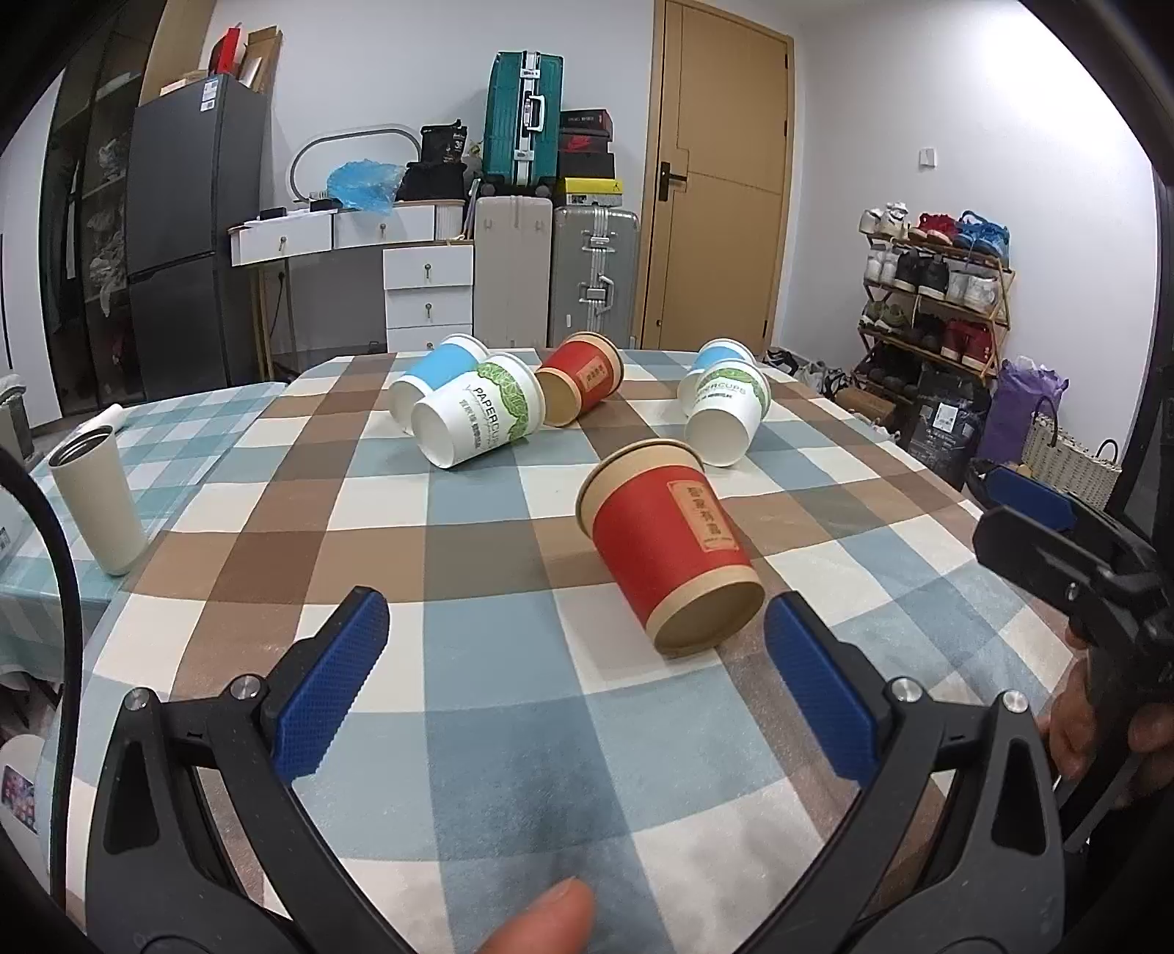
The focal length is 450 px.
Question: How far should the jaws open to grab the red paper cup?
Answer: Somewhere near 0.064 metres.

